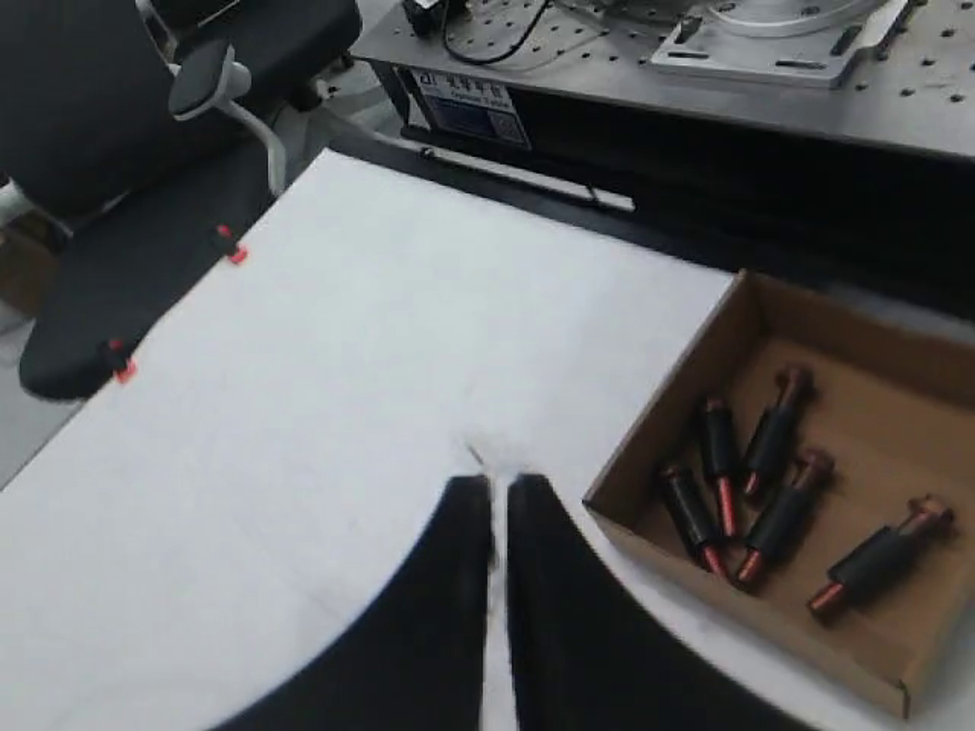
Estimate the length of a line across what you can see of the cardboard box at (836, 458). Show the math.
Physical size ≈ 15.1 cm
Opposite edges: (738, 621), (913, 331)
Apparent size = √((913 − 738)² + (621 − 331)²) = 339 px
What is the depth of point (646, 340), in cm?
44.8
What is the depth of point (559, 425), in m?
0.437
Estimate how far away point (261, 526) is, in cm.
47.9
